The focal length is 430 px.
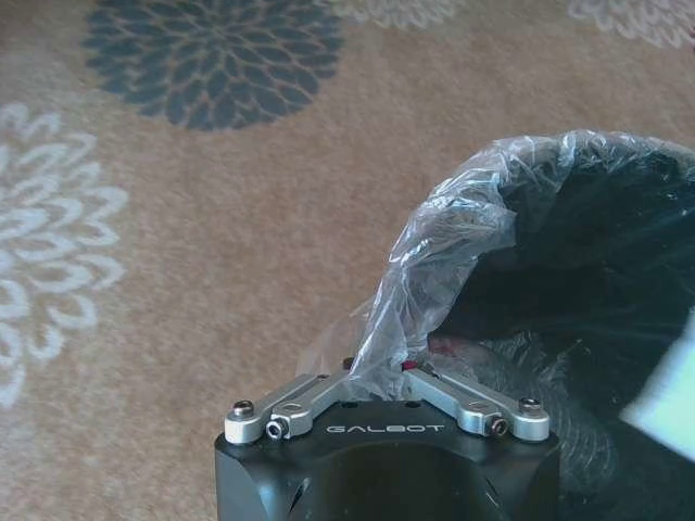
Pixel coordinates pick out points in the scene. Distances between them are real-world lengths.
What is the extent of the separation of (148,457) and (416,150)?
1.624 ft

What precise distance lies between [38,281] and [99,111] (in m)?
0.244

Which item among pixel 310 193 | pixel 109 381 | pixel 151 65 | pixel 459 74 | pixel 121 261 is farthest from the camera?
pixel 459 74

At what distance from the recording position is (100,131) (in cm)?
55.5

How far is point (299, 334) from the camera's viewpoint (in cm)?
48.4

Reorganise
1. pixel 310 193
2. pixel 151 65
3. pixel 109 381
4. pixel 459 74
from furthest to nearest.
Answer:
pixel 459 74 > pixel 151 65 > pixel 310 193 > pixel 109 381

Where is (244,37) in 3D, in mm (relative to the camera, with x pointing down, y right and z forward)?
(-351, -160, 650)

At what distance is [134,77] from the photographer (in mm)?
595

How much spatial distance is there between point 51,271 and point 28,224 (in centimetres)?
7.0

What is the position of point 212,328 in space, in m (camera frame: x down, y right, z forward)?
(0.068, -0.152, 0.475)

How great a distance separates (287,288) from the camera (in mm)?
504

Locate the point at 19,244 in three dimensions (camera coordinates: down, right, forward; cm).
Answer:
(-2.5, -37.7, 48.4)

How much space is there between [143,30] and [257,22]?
0.555 ft

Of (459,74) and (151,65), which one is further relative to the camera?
(459,74)

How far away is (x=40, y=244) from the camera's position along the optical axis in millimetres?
487

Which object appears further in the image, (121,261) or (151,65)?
(151,65)

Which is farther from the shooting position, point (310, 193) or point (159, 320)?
point (310, 193)

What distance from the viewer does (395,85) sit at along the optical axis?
25.53 inches

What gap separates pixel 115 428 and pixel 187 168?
315 millimetres

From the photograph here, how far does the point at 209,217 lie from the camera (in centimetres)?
52.7

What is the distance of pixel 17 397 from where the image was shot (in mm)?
424

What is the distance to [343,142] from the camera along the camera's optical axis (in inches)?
23.44

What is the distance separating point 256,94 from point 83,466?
498 millimetres
